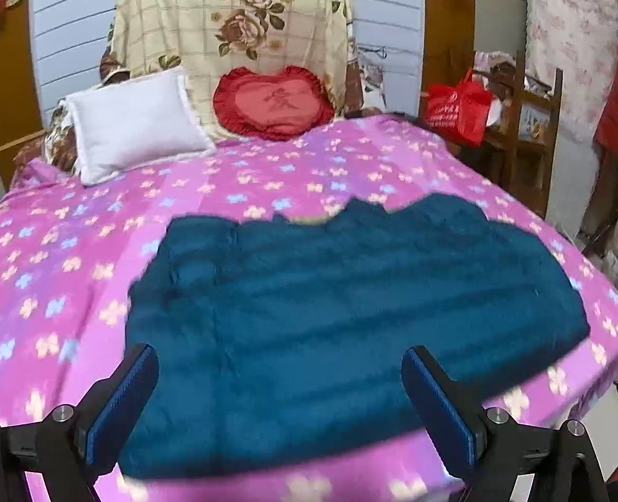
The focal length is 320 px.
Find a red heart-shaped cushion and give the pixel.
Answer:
[274, 102]

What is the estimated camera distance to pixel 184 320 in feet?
0.86

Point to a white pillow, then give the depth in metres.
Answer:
(135, 123), 0.792 metres

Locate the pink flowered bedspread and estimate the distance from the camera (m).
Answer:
(27, 290), 0.369 m

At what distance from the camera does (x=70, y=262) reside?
0.43 metres

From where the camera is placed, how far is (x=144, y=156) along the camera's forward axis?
803 millimetres

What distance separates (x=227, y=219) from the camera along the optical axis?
0.43m

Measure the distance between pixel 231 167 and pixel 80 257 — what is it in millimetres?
442

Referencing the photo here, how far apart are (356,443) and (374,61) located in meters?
1.48

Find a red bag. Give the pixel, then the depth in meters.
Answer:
(457, 110), 1.208 meters

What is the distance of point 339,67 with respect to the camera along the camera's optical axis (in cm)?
107.9

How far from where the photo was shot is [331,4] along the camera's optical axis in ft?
3.08

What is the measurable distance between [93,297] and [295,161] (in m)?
0.60

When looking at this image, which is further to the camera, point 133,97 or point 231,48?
point 231,48

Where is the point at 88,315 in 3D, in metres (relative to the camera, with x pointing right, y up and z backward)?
(-0.295, -0.085, -0.345)

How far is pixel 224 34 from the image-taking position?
3.121 feet

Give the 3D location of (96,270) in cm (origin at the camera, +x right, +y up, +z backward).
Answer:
(-33.3, -2.8, -42.0)

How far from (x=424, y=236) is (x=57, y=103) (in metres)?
1.45

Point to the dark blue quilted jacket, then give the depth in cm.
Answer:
[351,321], 26.0 cm

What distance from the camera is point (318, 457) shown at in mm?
210

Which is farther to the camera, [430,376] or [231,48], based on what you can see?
[231,48]
